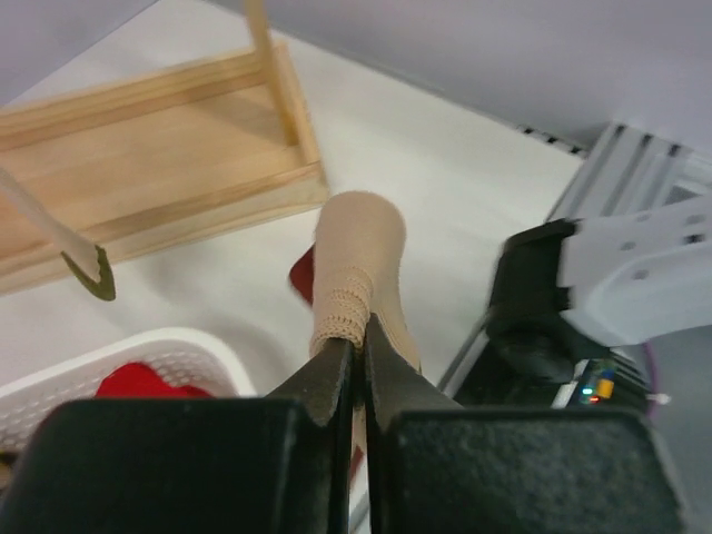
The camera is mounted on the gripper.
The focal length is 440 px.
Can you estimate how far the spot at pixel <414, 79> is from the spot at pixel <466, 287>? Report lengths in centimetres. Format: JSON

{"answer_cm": 32.1}

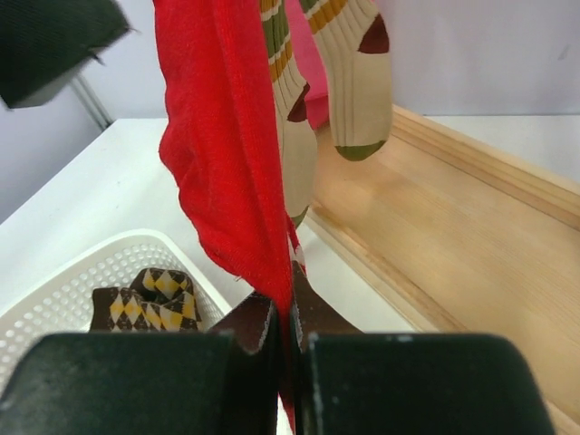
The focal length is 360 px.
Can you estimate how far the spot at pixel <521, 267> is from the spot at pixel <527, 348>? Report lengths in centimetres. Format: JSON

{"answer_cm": 9.2}

